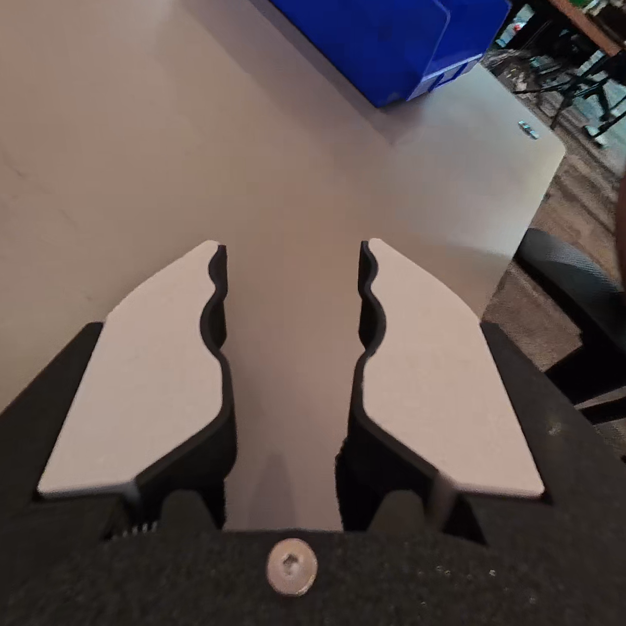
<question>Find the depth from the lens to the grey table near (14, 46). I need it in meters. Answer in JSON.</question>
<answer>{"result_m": 0.225}</answer>
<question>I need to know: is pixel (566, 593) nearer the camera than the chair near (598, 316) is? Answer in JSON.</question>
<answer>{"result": true}</answer>
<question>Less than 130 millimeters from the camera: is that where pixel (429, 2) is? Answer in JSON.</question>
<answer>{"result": false}</answer>
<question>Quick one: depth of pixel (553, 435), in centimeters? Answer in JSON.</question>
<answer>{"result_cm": 7.2}</answer>
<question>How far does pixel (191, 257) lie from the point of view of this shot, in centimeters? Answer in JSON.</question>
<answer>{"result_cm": 11.3}</answer>
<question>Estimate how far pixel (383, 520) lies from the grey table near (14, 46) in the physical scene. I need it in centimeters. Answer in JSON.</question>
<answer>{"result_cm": 30.9}</answer>
